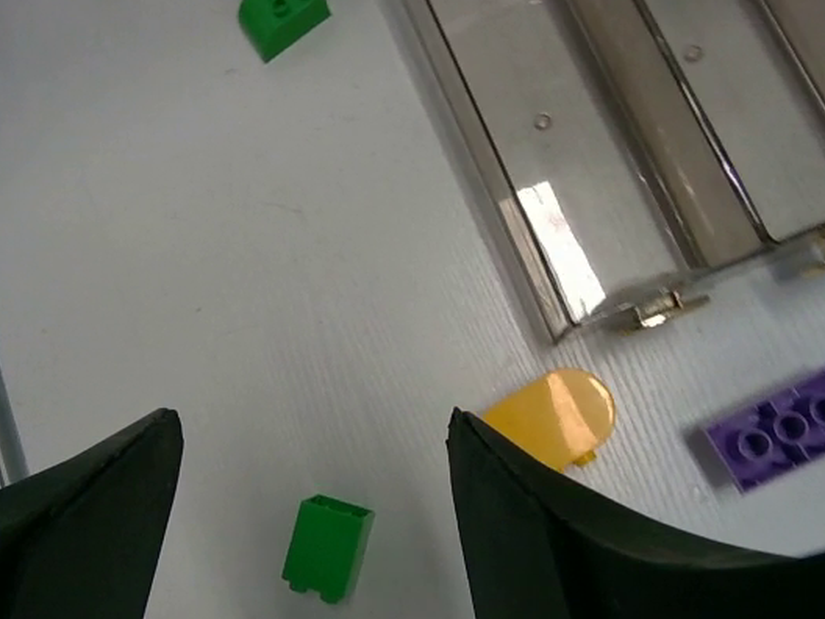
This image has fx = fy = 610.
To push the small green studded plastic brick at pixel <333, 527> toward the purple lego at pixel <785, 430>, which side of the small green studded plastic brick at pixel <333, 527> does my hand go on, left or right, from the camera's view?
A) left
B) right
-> A) left
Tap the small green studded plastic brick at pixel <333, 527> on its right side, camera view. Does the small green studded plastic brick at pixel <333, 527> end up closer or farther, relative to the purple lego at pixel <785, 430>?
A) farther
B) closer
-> A) farther
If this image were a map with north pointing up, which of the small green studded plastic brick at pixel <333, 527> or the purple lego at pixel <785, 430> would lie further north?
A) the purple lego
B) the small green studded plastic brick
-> A) the purple lego
